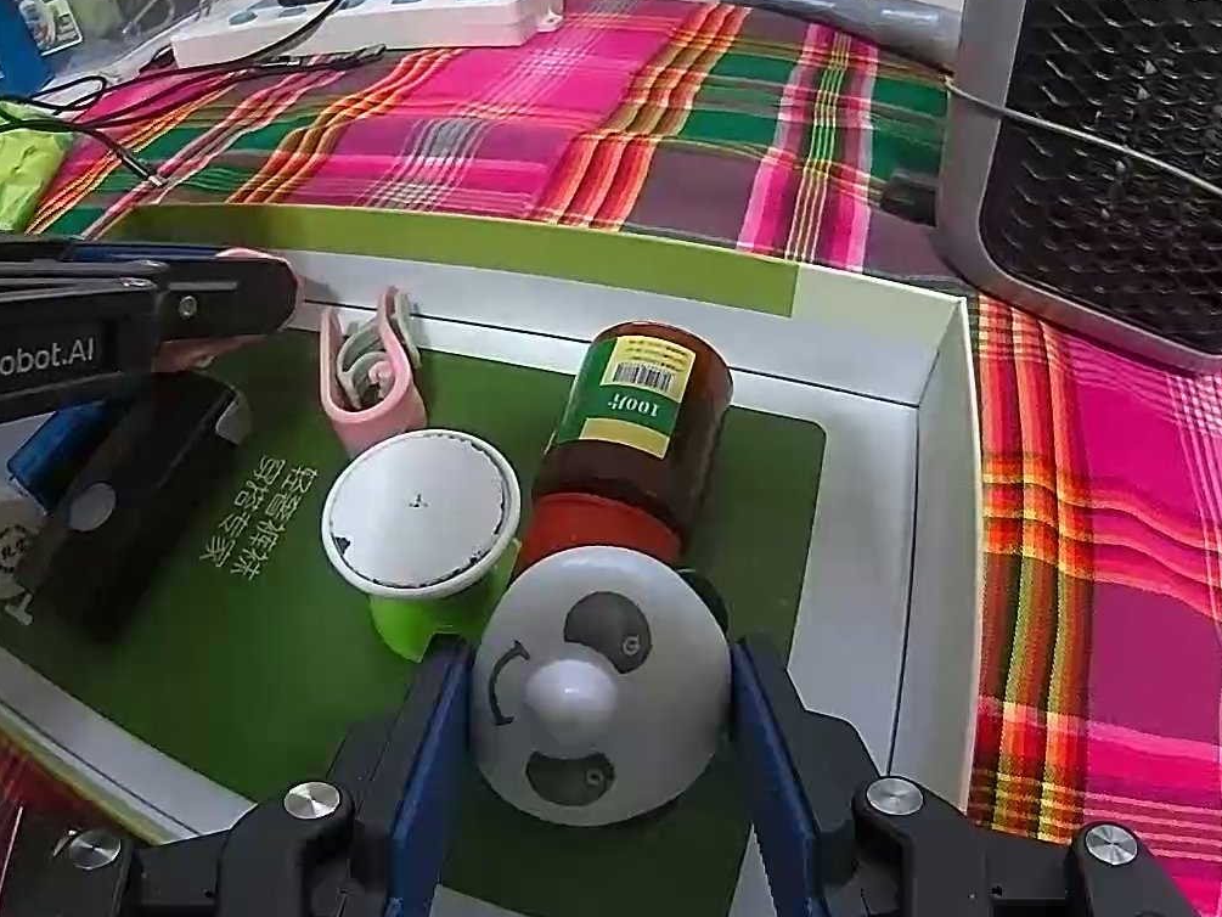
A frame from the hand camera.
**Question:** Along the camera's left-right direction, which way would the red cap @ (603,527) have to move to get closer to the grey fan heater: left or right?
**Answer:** right

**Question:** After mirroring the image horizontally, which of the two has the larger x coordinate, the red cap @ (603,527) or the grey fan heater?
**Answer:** the red cap

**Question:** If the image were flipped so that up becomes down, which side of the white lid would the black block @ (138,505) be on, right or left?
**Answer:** left

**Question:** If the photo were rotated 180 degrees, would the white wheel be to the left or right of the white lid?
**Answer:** right

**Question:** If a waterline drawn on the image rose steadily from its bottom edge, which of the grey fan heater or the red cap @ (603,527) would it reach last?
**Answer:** the grey fan heater

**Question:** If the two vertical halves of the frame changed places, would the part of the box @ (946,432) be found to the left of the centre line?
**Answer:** yes

